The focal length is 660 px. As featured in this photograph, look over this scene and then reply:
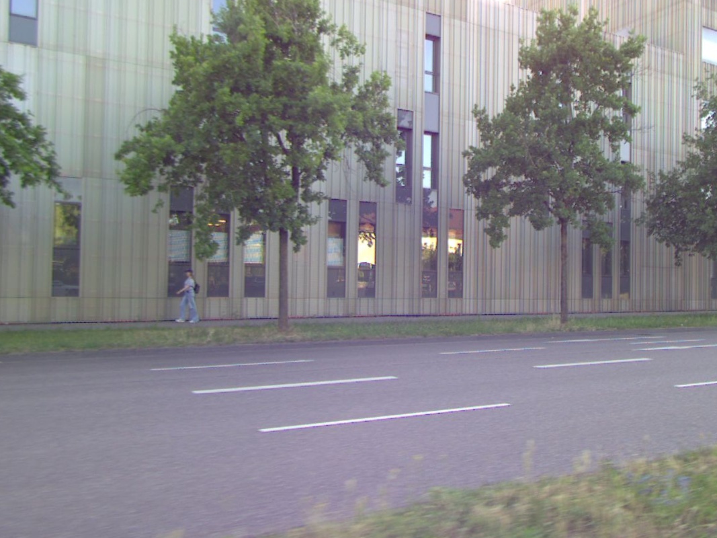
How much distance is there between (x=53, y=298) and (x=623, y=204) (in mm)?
25792

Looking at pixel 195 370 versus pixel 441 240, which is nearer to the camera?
pixel 195 370

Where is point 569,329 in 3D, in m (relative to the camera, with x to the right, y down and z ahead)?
(6.55, 1.81, 20.05)

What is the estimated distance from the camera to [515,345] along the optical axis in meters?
14.7

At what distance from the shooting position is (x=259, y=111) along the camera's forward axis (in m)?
16.1

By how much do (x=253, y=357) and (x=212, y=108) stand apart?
7175 millimetres

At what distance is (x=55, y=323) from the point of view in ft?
59.9

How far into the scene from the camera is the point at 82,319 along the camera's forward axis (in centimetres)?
1858

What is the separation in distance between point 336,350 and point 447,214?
1525 centimetres

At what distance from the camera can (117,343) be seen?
569 inches

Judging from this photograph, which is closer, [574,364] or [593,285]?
[574,364]

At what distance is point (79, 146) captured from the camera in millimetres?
21828

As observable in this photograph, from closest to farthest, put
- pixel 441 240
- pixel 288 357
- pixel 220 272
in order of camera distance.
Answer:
pixel 288 357, pixel 220 272, pixel 441 240

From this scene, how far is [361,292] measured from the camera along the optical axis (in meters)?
26.2

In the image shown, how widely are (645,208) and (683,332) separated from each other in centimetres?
1012

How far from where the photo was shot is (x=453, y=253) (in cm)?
2855

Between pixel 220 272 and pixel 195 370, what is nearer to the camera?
pixel 195 370

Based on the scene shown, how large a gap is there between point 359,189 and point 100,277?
981 centimetres

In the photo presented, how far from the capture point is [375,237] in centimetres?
2648

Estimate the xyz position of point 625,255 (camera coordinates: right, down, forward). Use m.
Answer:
(13.64, -0.63, 32.68)

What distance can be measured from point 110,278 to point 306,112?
408 inches

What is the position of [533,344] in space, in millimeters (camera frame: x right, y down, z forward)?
(4007, 1667, 14873)

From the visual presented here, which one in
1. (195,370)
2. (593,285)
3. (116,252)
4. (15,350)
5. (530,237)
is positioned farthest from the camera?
(593,285)
